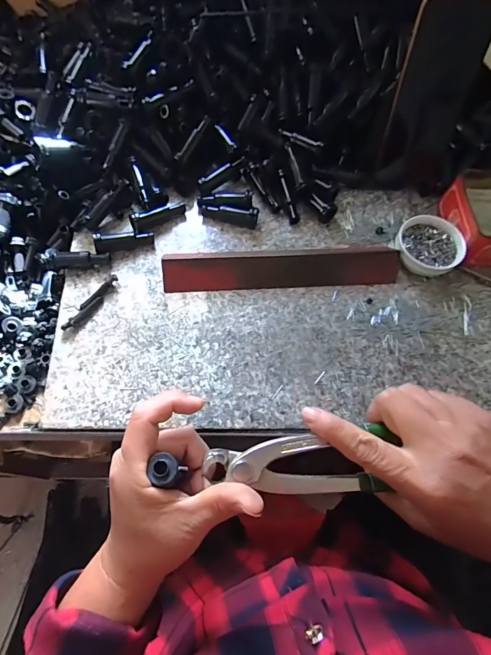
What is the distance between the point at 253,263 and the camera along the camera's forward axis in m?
0.438

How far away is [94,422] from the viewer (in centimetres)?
33.8

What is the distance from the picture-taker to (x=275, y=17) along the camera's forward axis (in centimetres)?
47.7

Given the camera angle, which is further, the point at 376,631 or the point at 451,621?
the point at 451,621

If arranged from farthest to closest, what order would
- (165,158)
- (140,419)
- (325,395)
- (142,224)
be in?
(165,158) → (142,224) → (325,395) → (140,419)

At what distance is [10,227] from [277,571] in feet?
1.497

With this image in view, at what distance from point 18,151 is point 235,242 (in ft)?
0.887

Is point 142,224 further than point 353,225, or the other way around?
point 353,225

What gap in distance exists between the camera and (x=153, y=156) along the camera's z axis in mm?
463

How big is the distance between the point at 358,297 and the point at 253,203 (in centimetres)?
17.6

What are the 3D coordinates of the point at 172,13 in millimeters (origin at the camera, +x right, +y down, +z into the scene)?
(-88, -371, 464)

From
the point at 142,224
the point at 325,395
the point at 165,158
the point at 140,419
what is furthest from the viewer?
the point at 165,158

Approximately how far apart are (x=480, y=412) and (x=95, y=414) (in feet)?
1.015

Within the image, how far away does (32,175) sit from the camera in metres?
0.423

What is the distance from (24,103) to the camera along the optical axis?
1.444 ft

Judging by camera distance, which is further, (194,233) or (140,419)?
(194,233)

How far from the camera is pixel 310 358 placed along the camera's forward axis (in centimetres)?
38.6

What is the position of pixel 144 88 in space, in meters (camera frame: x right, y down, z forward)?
(-0.117, -0.269, 0.435)

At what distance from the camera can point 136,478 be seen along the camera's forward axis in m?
0.205

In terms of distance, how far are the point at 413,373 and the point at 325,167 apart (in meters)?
0.273

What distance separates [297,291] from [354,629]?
12.00 inches

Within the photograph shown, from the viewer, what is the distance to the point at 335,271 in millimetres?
454

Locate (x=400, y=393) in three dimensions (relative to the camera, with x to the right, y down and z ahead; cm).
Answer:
(9.8, 4.3, 23.8)
